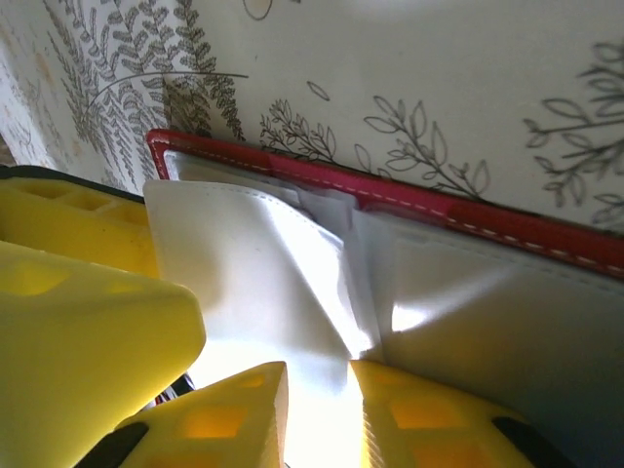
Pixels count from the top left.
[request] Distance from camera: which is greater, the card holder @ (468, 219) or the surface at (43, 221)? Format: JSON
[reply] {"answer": "surface at (43, 221)"}
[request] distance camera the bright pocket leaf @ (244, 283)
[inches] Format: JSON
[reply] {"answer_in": 4.1}
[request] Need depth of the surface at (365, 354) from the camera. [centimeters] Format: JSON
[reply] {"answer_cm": 8.6}
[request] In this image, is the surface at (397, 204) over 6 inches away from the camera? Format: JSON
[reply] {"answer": false}
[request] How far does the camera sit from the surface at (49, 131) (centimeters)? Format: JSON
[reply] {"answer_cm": 24.9}
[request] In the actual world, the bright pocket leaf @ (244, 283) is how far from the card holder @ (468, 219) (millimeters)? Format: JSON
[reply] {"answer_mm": 65}
